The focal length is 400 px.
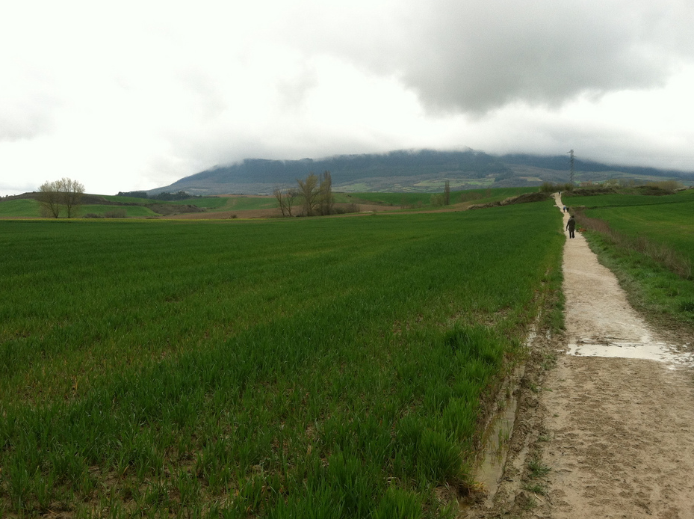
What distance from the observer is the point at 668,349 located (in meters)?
8.09

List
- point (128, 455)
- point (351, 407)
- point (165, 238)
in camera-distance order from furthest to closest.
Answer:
point (165, 238) > point (351, 407) > point (128, 455)

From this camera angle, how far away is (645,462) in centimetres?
435

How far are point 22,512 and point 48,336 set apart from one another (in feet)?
17.7

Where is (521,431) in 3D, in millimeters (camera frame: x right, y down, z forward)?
(2194, 2166, 5069)

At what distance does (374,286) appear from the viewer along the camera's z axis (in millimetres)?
12704

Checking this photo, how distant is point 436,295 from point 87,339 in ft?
28.2

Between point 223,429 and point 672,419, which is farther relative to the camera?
point 672,419

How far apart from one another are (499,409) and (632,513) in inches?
79.3

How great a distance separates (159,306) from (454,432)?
27.3 ft

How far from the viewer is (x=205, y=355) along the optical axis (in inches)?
248

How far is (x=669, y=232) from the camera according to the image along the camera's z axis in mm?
36903

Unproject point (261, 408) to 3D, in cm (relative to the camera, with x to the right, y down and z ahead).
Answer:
(-101, 176, 466)

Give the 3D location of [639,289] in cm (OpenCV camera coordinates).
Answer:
(1009, 102, 1392)

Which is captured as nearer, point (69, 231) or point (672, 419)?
point (672, 419)

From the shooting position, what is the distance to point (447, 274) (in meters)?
14.7

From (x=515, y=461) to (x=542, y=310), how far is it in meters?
7.54

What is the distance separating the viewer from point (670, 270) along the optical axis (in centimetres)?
1605

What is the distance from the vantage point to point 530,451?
15.2 ft

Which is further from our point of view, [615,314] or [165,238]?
[165,238]

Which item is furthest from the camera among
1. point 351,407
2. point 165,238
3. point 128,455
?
point 165,238

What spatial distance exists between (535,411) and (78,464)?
18.0 feet

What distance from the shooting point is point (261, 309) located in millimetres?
9897
